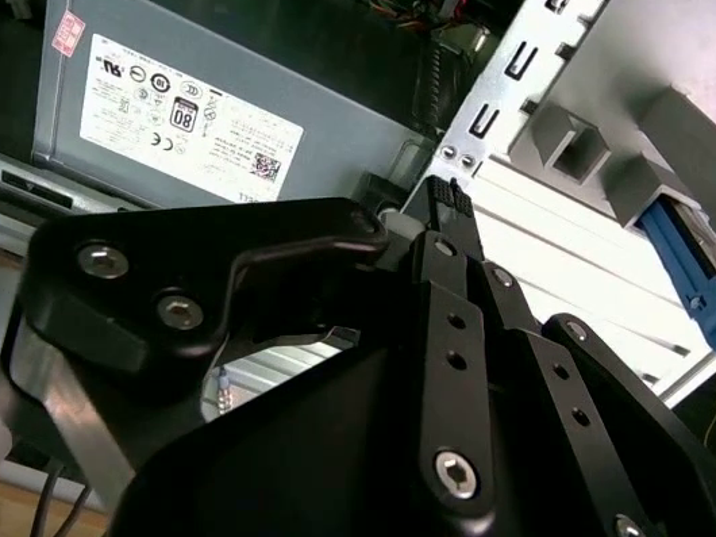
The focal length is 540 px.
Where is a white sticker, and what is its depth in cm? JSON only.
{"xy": [149, 114], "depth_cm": 19.7}
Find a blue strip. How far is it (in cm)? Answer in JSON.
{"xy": [701, 291], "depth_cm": 26.8}
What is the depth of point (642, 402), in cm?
10.2
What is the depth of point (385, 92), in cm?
21.0
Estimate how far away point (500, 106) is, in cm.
17.2
